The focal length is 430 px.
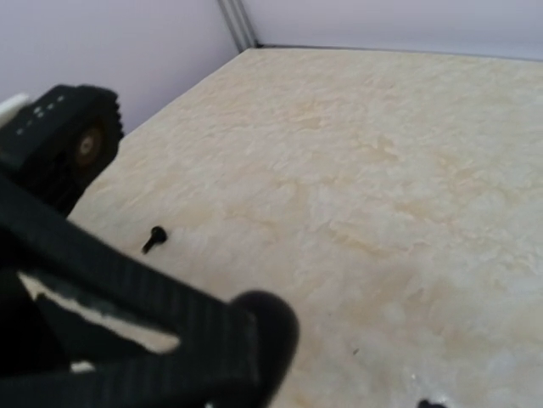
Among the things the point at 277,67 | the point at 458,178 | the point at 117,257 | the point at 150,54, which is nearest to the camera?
the point at 117,257

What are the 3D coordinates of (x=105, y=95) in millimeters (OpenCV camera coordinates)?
(-62, -42, 158)

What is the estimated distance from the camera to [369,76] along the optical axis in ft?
1.812

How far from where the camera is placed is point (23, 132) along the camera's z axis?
0.134 metres

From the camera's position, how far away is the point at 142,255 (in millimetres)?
434

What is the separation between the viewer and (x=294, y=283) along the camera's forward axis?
0.335 m

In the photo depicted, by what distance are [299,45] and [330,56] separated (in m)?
0.151

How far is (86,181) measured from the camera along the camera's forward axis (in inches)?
6.55

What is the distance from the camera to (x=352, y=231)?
354 millimetres

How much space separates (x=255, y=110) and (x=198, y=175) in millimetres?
141

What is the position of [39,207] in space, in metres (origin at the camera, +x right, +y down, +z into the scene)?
(-0.049, 0.001, 0.086)

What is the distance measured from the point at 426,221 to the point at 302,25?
1.735 feet

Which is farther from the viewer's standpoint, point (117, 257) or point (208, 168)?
point (208, 168)

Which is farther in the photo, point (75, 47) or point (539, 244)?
point (75, 47)

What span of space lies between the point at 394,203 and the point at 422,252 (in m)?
0.062

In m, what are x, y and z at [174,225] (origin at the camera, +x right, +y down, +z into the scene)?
(-0.098, 0.023, 0.453)

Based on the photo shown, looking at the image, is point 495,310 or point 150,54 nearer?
point 495,310

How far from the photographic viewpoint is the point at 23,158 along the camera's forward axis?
0.129 metres

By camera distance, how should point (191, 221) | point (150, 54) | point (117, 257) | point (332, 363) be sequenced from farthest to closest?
point (150, 54), point (191, 221), point (332, 363), point (117, 257)

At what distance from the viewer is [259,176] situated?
1.527ft

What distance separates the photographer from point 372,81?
0.539 m

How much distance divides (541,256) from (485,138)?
0.149m

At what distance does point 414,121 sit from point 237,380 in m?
0.414
